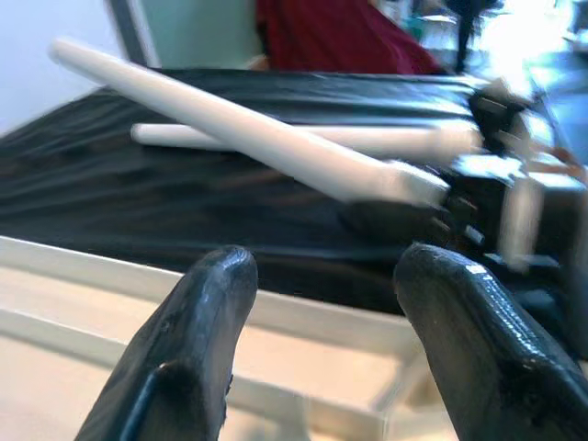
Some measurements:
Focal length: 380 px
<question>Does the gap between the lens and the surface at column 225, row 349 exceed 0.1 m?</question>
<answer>No.</answer>
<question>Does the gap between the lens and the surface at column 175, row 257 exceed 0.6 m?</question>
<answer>No.</answer>
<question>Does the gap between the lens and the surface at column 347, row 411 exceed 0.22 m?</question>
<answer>No.</answer>
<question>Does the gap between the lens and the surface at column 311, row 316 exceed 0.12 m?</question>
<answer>Yes.</answer>
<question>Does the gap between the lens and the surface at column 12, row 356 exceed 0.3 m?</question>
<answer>No.</answer>
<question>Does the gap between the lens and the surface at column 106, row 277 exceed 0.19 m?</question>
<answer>Yes.</answer>
